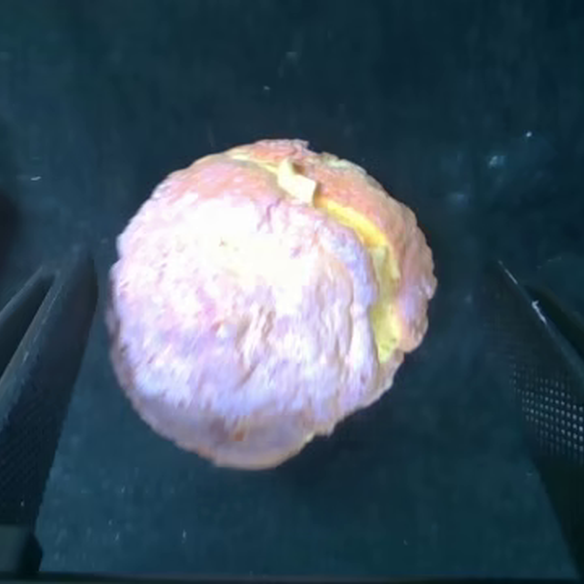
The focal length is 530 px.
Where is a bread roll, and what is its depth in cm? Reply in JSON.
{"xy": [274, 300], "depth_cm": 9.3}
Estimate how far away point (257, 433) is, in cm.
10.3
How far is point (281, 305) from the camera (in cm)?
9.4
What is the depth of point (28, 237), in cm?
14.1
